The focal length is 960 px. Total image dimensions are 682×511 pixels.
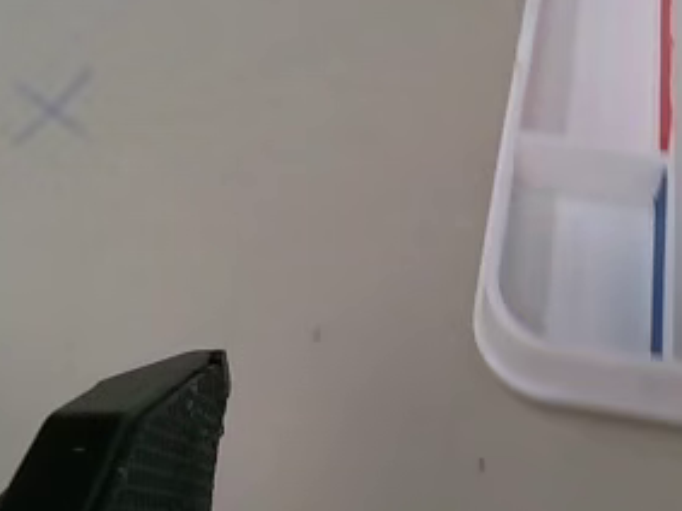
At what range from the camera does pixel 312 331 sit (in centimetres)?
19.3

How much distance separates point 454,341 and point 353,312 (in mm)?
22

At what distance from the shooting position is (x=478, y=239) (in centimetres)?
21.2

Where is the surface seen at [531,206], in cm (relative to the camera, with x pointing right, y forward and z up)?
(4.5, 22.1, 1.2)

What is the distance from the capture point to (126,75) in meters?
0.250

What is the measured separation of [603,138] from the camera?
0.239m

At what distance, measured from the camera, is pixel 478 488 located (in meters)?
0.164

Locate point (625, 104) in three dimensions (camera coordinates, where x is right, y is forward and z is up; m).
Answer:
(0.075, 0.248, 0.040)

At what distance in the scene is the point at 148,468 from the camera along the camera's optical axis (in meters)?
0.078

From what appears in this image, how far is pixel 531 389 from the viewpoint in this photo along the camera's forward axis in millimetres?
183

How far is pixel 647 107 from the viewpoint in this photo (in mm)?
247

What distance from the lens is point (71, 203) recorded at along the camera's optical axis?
21.9cm

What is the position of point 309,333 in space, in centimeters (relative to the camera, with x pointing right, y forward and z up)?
(-0.6, 19.2, -1.6)
